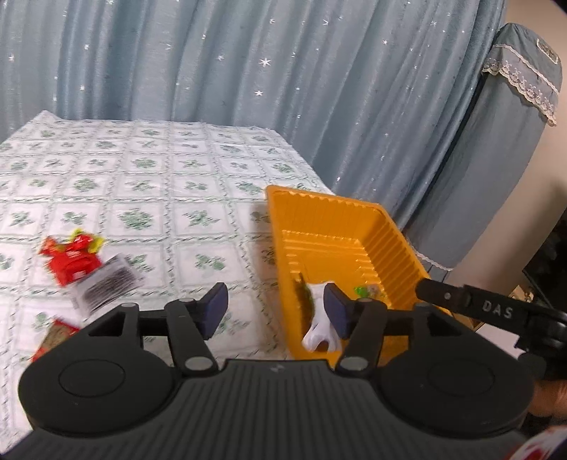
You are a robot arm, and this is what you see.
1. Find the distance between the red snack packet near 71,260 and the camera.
Looks like 23.0 cm.
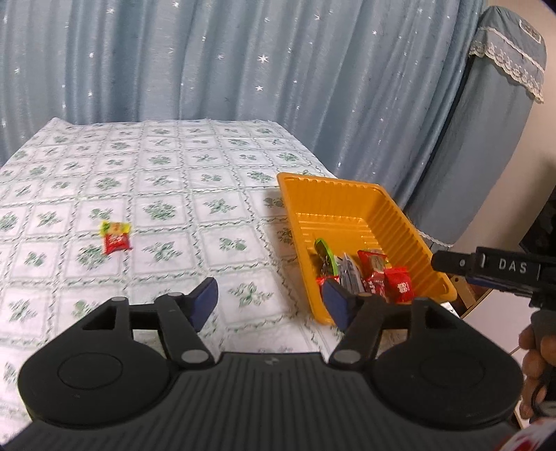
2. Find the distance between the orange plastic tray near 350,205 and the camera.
Looks like 46.8 cm.
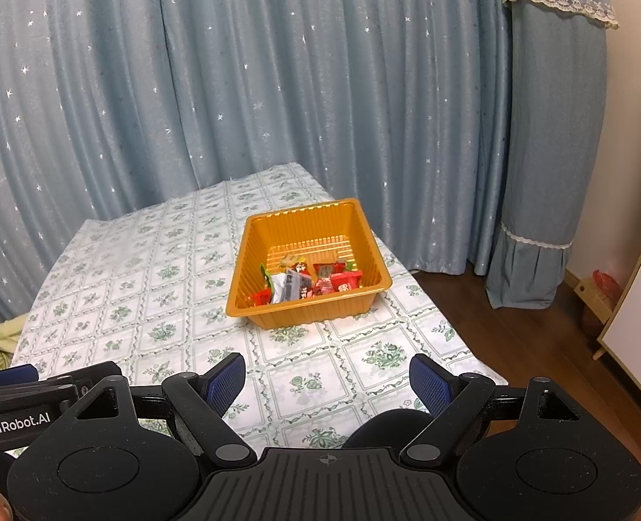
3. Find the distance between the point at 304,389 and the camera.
Looks like 36.5 cm.
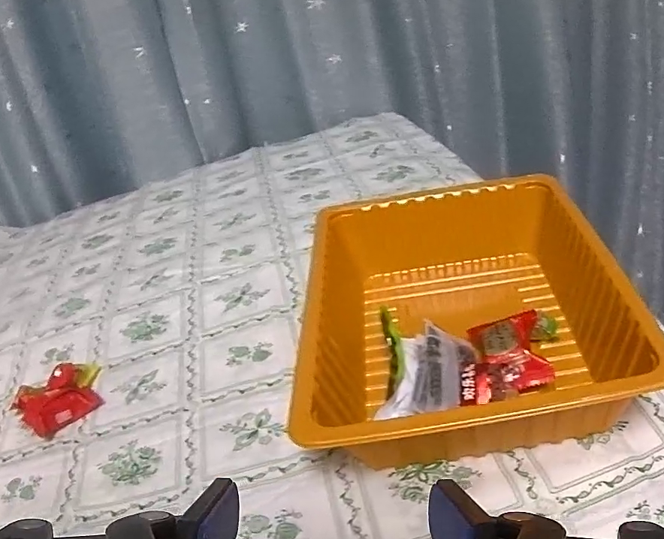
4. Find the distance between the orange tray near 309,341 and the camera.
Looks like 34.8 cm.
